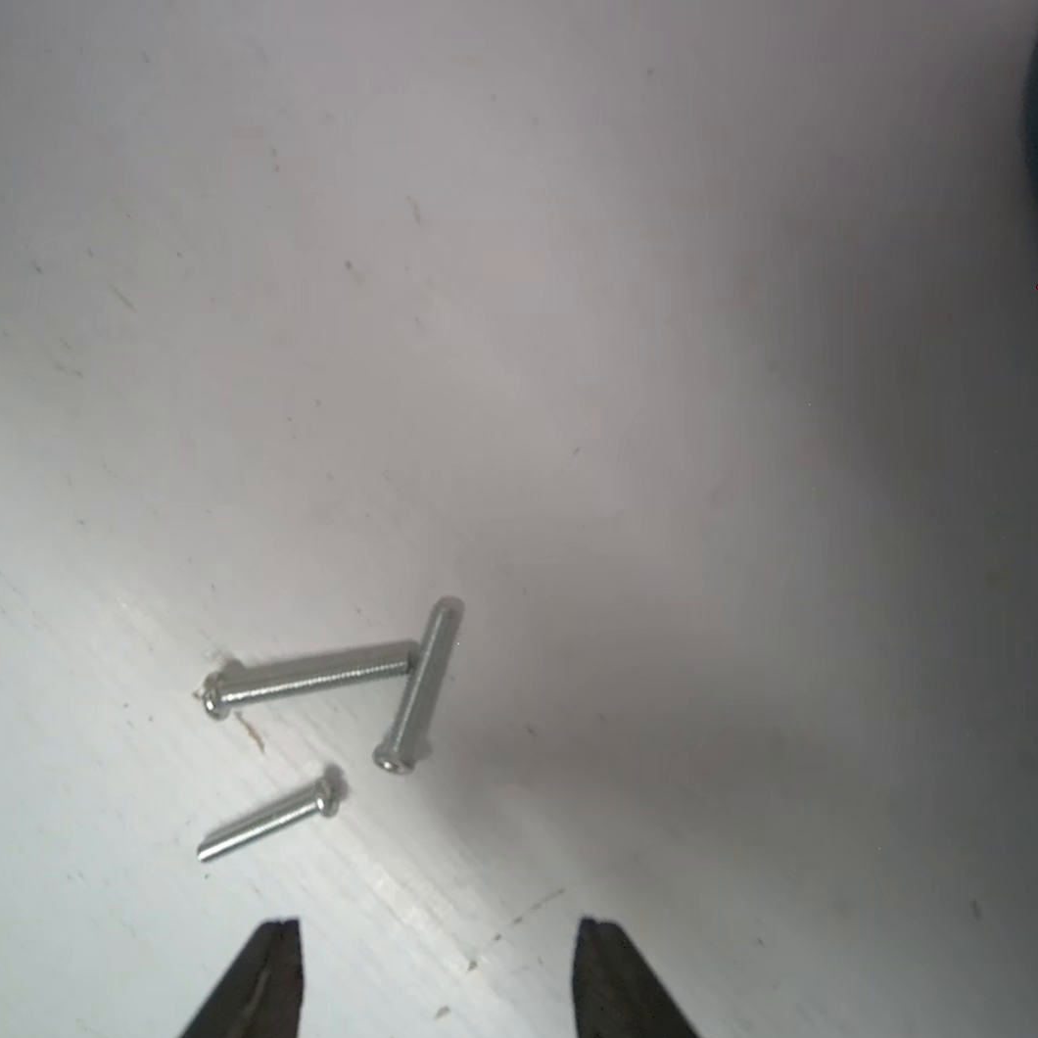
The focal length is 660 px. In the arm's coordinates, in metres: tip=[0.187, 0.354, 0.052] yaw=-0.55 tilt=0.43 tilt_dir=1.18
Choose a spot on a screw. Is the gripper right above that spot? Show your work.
Screw: pixel (318, 797)
Spot straight below the gripper: (441, 827)
Gap right in the picture ≈ -0.025 m
Gap up in the picture ≈ 0.007 m
Picture right, in the arm's axes = (cos(yaw), sin(yaw)) = (cos(-0.55), sin(-0.55)) = (0.853, -0.523)
Picture up, in the arm's axes = (-sin(yaw), cos(yaw)) = (0.523, 0.853)
Move = gap right × picture right + gap up × picture up = -0.025 × (0.853, -0.523) + 0.007 × (0.523, 0.853) = (-0.018, 0.019) m
Goal = tip + move = (0.187, 0.354) + (-0.018, 0.019) = (0.169, 0.373) m
Distance to move = √((-0.018)² + 0.019²) = 0.026 m
Lined up (within 0.02 m)? 0.026 ≥ 0.02, so no
